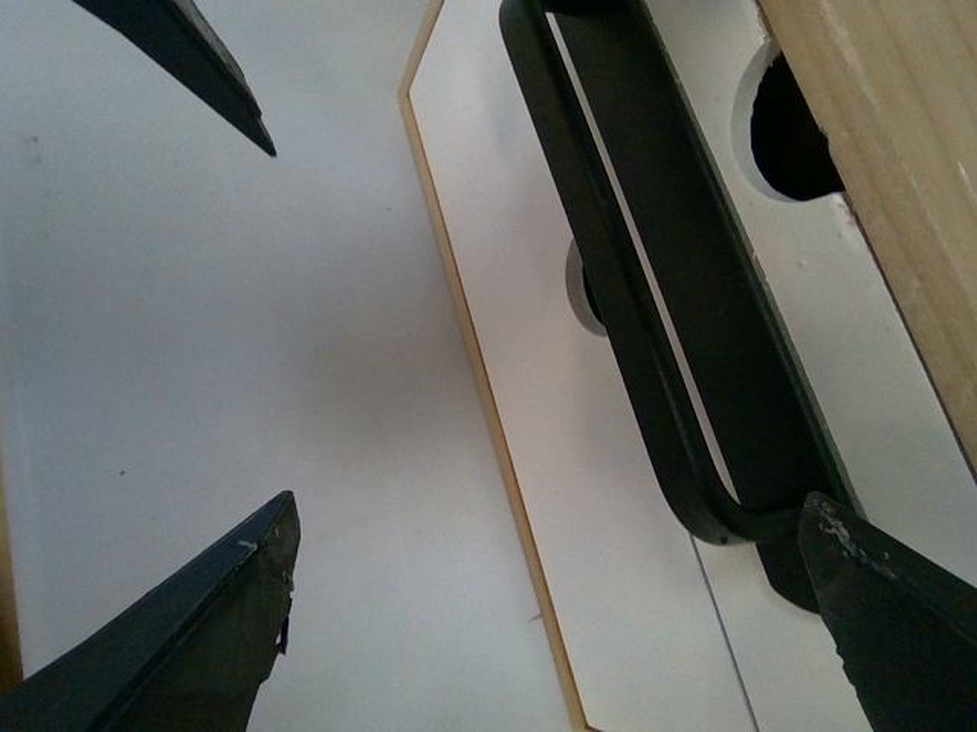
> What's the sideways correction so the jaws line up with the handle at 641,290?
28 millimeters to the right, more or less.
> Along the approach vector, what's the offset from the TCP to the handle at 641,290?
Still 58 millimeters.
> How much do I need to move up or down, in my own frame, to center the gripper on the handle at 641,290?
Moving 15 millimeters up aligns it.
